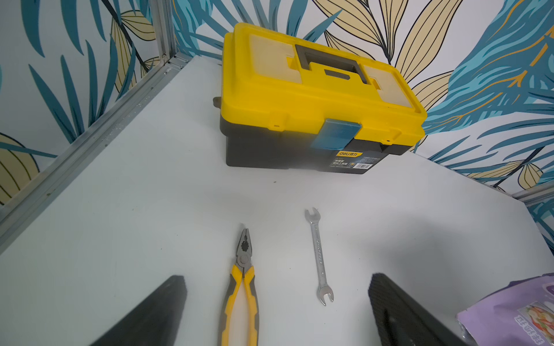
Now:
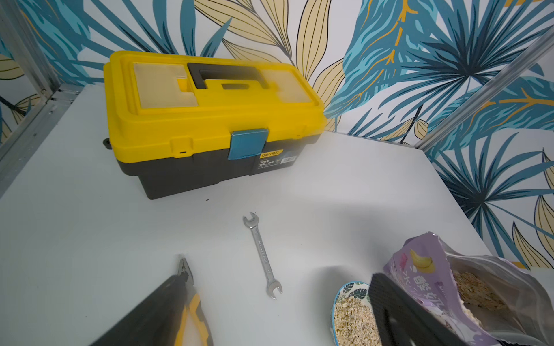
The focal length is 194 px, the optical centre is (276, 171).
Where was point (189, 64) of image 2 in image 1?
[296, 45]
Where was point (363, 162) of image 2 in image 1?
[443, 195]
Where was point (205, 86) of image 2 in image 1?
[309, 68]
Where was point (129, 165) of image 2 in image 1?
[229, 124]
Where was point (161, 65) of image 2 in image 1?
[273, 41]
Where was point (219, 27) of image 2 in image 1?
[326, 18]
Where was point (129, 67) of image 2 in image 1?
[248, 38]
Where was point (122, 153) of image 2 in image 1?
[229, 111]
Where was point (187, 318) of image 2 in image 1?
[240, 286]
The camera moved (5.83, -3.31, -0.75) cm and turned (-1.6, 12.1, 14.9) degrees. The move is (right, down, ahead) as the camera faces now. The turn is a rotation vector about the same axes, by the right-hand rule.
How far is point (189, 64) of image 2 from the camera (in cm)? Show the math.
In image 1: (296, 45)
Lens distortion: small, but non-square pixels can throw off triangulation
Depth ≈ 31.9 cm
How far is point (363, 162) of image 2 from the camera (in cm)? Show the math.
In image 1: (443, 195)
Lens distortion: small
With the camera's turn undone = (443, 195) rotated by (1.6, -12.1, -14.9) degrees = (382, 154)
Disparity in x = 382 - 363 = 19 px
Pixels from centre = 382 - 276 = 106 px
Depth = (focal length * move right - pixels from centre * move ahead) / disparity = (194 * 5.83 - 106 * (-0.75)) / 19 = (1131.02 - (-79.5)) / 19 = 1210.52 / 19 = 63.7 cm
